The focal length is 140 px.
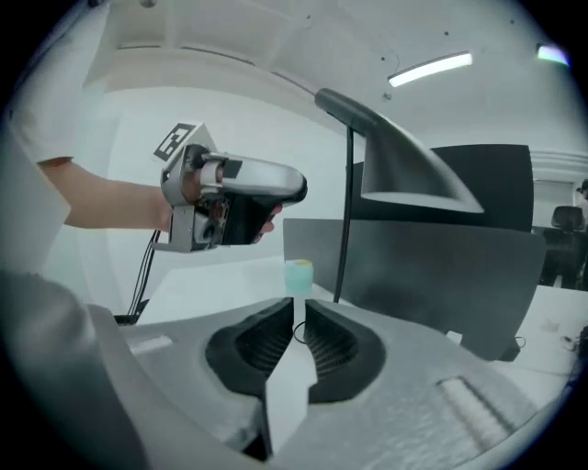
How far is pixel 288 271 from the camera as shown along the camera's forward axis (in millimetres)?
369

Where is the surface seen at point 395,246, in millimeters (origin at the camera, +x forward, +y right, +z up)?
(262, 217, -32)

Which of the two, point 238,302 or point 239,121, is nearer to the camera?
point 238,302

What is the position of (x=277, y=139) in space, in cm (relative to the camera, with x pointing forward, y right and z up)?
(148.0, -22.1, 111.8)

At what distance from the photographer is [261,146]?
1382 mm

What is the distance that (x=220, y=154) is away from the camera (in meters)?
0.11

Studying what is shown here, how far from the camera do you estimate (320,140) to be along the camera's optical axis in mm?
1874

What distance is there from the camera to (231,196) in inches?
6.30

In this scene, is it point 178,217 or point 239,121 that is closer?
point 178,217

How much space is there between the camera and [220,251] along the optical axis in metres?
1.27

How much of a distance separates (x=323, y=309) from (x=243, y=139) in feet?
5.50

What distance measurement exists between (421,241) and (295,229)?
18.06 inches

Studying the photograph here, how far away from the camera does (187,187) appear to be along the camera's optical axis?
117 mm

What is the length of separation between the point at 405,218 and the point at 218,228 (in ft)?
1.66

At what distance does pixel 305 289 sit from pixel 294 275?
49 mm

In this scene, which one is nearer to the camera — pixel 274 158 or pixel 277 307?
pixel 277 307

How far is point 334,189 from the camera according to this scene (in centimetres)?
201.8
